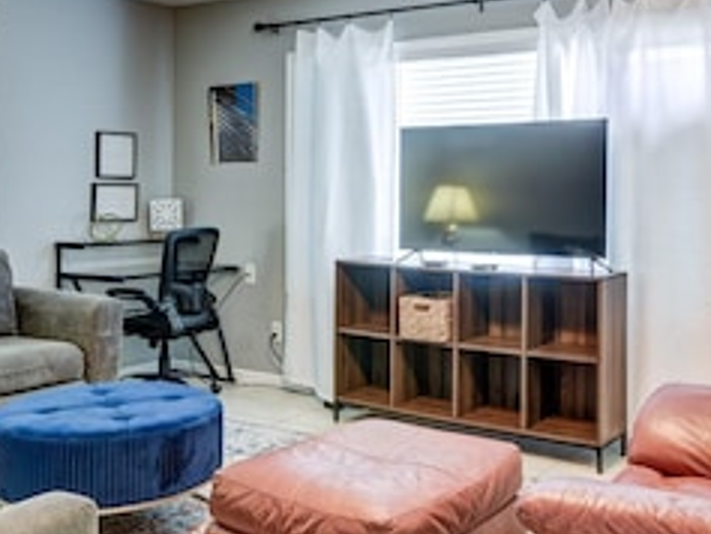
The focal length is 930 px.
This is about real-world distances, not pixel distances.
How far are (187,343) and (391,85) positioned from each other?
87.4 inches

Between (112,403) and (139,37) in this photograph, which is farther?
(139,37)

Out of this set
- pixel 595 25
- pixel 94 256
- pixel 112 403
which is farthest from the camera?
pixel 94 256

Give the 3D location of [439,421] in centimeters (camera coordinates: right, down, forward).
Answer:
(40, 72, 453)

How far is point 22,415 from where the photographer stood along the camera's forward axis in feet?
10.5

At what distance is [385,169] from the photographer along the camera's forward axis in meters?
5.06

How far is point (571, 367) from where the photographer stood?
4432mm

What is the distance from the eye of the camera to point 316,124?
17.3 feet

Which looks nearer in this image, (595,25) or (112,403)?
(112,403)

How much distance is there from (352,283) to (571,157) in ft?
4.46

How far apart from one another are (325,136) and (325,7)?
77cm

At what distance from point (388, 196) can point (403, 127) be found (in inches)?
15.3

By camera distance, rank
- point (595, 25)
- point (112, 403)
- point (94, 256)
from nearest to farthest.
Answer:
1. point (112, 403)
2. point (595, 25)
3. point (94, 256)

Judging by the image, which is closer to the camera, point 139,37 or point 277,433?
point 277,433

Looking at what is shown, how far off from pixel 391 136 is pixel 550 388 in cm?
156

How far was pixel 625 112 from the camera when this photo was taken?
167 inches

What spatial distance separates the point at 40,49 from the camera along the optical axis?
5.24 meters

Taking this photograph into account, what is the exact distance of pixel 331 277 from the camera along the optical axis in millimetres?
5221

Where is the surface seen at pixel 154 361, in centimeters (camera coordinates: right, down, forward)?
(-124, 57, 591)

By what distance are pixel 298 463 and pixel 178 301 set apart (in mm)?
2682

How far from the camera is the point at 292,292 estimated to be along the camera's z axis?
5423 mm

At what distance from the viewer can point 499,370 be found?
464 cm

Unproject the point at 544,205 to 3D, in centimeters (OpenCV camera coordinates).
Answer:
(87, -29, 428)
